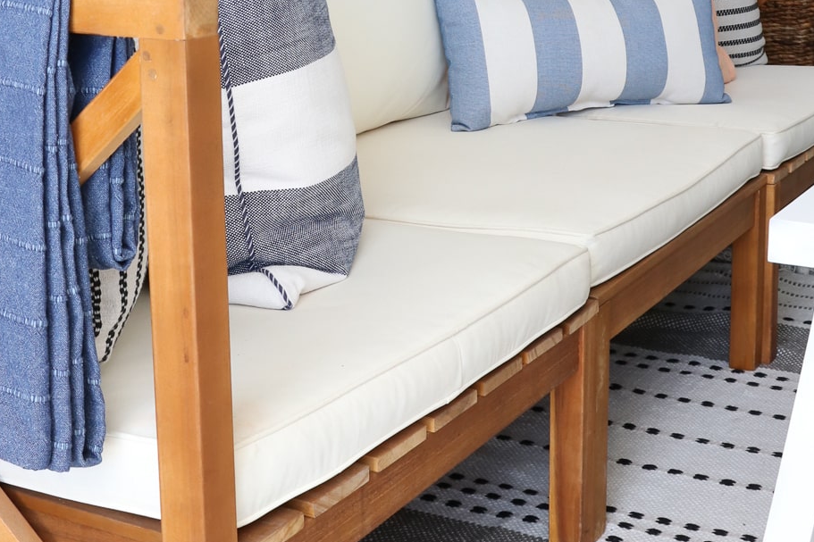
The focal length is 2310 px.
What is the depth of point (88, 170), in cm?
227.8
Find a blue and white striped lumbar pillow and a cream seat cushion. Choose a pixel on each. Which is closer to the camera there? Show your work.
Blue and white striped lumbar pillow: pixel (577, 48), depth ~ 343.3 cm
Cream seat cushion: pixel (331, 364), depth ~ 243.5 cm
Comparison: 243.5 < 343.3
Closer to the camera: cream seat cushion
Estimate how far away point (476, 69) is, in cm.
339.8
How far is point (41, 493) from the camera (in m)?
2.37
